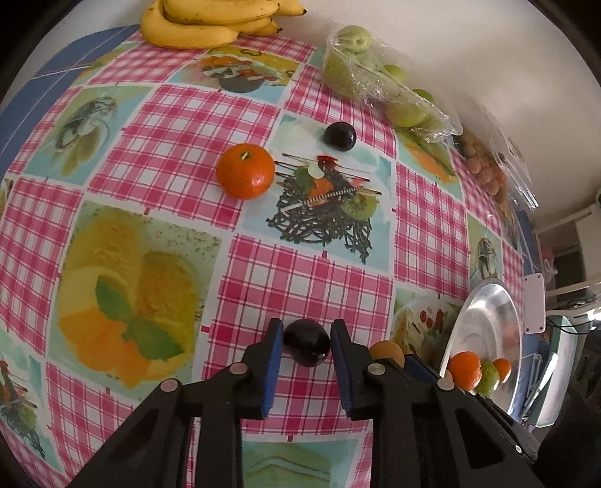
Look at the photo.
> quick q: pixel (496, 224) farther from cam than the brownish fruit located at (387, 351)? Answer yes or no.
yes
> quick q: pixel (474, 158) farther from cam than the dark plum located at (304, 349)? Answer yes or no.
yes
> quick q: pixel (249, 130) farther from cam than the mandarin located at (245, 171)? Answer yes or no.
yes
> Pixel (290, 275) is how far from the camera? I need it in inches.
Close to 5.8 in.
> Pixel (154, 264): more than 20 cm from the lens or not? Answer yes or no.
no
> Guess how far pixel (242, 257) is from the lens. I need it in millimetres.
It's 139 mm away.
